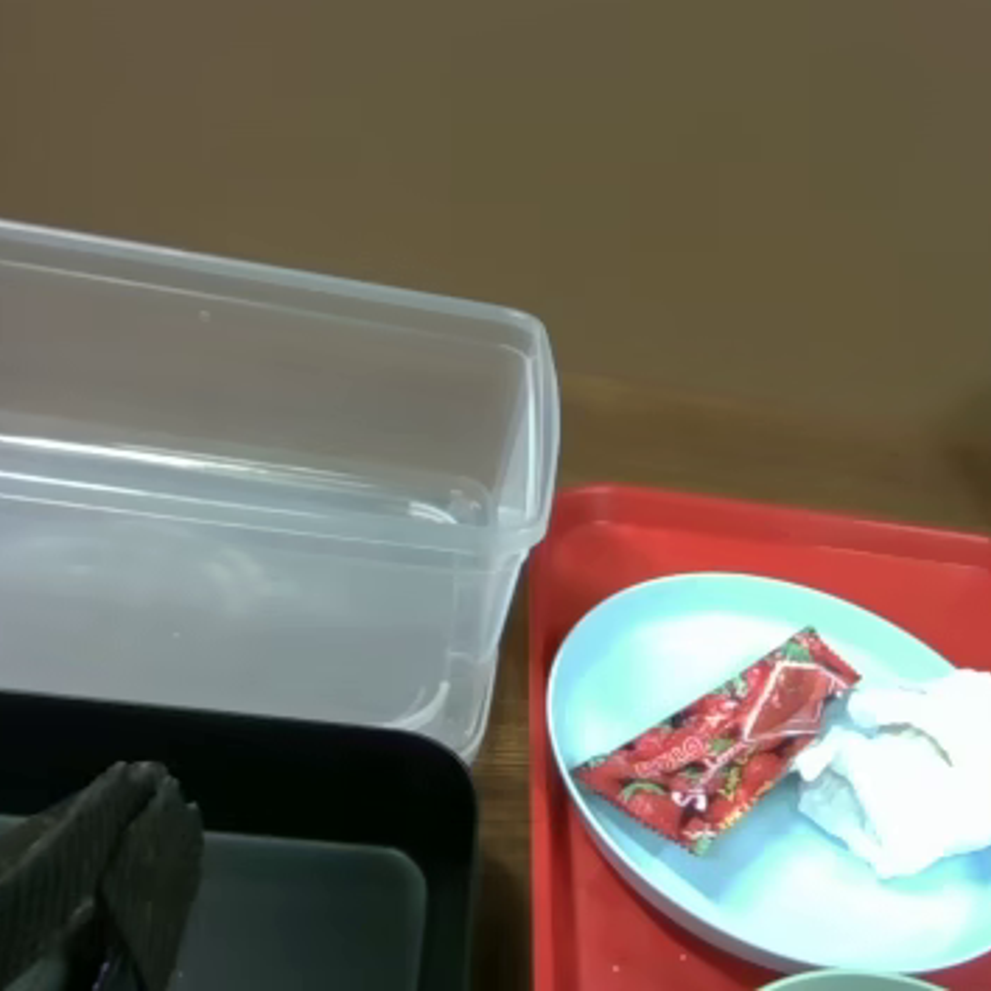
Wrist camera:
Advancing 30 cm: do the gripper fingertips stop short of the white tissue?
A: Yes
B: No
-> B
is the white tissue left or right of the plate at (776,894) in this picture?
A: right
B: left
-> A
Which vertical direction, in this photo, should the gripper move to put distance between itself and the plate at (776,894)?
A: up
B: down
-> A
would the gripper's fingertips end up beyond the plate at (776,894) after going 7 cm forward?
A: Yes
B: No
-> B
